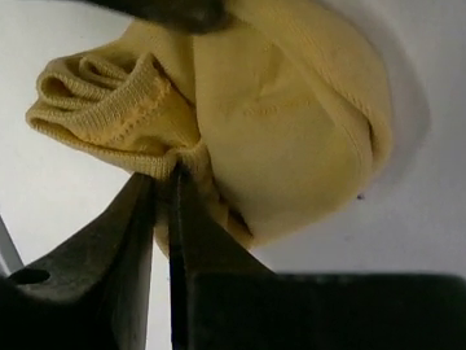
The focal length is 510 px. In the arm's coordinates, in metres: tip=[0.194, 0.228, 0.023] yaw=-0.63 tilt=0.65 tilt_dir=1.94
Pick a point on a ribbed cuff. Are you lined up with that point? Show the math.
Ribbed cuff: at (96, 104)
Spot straight below the gripper: (188, 156)
Gap right in the image ≈ -0.011 m
Gap up in the image ≈ 0.028 m
Image right, in the arm's axes = (cos(yaw), sin(yaw)) = (cos(-0.63), sin(-0.63)) = (0.808, -0.589)
Image up, in the arm's axes = (-sin(yaw), cos(yaw)) = (0.589, 0.808)
Move = gap right × image right + gap up × image up = -0.011 × (0.808, -0.589) + 0.028 × (0.589, 0.808) = (0.008, 0.029) m
Goal = tip + move = (0.194, 0.228) + (0.008, 0.029) = (0.202, 0.257) m
Distance to move = √(0.008² + 0.029²) = 0.030 m
Lined up (within 0.02 m)? 0.030 ≥ 0.02, so no
